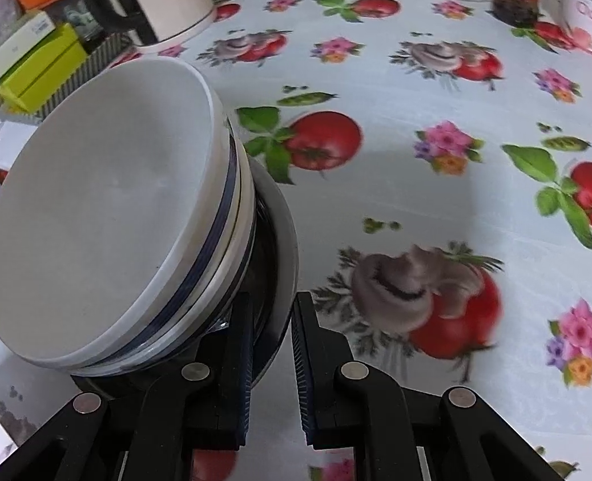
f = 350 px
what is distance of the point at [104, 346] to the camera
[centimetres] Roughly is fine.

7 cm

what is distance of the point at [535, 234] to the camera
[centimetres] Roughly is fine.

20 cm

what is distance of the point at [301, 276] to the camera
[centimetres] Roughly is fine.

23 cm

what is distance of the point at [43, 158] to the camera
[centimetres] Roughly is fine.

12 cm

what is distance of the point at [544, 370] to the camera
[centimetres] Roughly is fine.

17 cm

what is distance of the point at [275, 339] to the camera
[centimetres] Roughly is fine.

11 cm

